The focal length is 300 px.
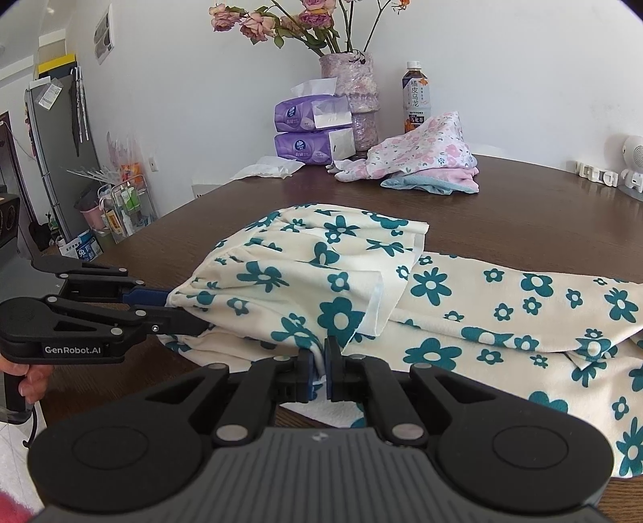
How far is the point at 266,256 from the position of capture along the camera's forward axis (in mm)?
185

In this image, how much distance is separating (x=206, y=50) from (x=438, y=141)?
97.5cm

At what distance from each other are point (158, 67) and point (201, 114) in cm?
43.3

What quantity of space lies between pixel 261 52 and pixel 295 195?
0.664 metres

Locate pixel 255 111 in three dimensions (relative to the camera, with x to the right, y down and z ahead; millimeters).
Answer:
(-219, -533, 881)

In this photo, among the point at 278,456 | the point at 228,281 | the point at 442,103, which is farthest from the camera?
the point at 442,103

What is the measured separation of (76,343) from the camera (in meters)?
0.114

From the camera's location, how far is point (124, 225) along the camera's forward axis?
155.1 centimetres

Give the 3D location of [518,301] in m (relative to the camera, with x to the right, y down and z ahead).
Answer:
(0.132, 0.019, 0.169)

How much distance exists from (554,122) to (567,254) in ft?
1.479

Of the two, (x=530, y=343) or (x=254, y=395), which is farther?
(x=530, y=343)

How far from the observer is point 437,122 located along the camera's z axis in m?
0.454

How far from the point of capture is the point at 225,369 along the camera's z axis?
85 mm

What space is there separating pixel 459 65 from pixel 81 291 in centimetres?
74.7

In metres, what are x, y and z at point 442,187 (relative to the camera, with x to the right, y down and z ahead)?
(0.163, -0.115, 0.372)

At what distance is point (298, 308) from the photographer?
165 millimetres

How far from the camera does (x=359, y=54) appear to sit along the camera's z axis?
522 mm

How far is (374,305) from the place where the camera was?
0.525 feet

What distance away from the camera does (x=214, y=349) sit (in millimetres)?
179

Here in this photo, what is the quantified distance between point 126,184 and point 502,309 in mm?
1822

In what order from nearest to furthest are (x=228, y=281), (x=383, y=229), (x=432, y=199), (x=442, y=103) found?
1. (x=228, y=281)
2. (x=383, y=229)
3. (x=432, y=199)
4. (x=442, y=103)

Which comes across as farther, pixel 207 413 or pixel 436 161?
pixel 436 161
